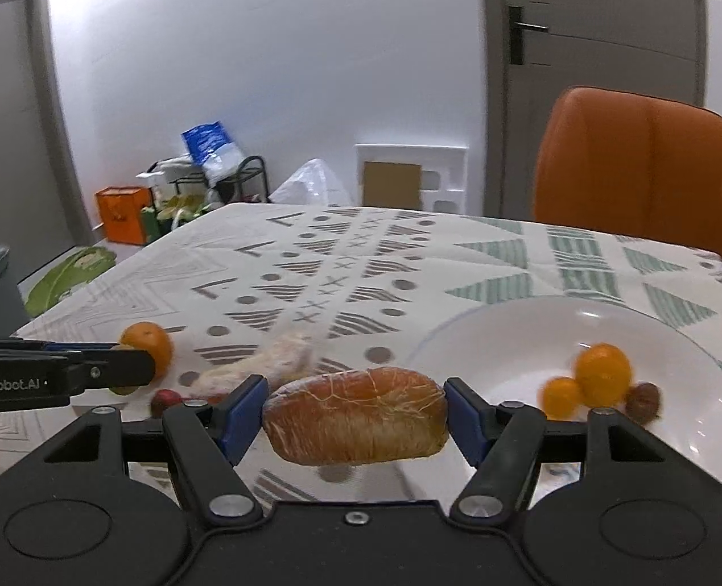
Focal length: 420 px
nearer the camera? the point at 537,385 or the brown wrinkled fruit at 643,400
the brown wrinkled fruit at 643,400
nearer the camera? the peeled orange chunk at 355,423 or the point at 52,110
the peeled orange chunk at 355,423
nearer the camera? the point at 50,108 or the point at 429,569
the point at 429,569
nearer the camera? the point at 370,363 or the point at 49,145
the point at 370,363
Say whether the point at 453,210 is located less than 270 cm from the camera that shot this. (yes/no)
yes
